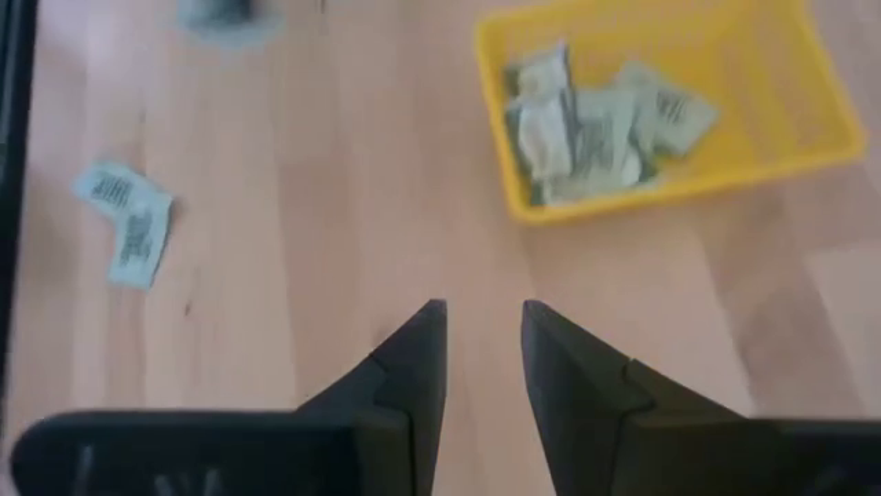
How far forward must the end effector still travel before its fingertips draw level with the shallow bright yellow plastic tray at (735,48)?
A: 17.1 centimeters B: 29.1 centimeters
A

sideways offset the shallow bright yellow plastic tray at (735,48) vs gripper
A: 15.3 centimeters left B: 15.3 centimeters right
B

